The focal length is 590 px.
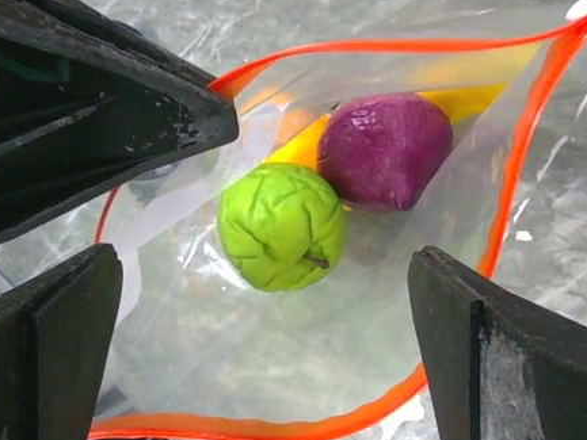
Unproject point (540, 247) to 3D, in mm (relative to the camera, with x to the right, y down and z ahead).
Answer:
(143, 15, 344)

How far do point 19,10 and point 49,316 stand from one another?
0.069 metres

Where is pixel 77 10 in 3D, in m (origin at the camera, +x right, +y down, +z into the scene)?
(-0.054, -0.053, 0.144)

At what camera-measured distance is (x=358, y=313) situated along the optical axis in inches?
15.22

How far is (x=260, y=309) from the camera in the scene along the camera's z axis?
41.8 centimetres

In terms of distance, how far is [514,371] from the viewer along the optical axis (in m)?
0.083

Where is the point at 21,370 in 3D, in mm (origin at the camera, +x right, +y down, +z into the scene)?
(-44, 24, 96)

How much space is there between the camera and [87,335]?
0.415 ft

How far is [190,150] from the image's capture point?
0.542ft

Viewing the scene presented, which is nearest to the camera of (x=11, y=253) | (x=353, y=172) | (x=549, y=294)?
(x=353, y=172)

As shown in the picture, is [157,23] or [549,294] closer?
[549,294]

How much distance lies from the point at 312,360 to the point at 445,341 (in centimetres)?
28.8

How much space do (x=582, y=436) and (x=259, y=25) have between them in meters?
0.421

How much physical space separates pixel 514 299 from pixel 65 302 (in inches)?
3.28

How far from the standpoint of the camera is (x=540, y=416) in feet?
0.246

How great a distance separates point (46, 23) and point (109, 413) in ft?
1.310

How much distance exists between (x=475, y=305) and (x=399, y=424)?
291mm

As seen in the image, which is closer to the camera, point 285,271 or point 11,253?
point 285,271

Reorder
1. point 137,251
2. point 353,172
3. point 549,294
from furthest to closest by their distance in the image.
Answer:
point 137,251, point 549,294, point 353,172

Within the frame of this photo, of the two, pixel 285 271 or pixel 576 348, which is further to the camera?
pixel 285 271

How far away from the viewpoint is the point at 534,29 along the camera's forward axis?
357 mm

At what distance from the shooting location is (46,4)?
139 millimetres

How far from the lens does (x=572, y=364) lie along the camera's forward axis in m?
0.073
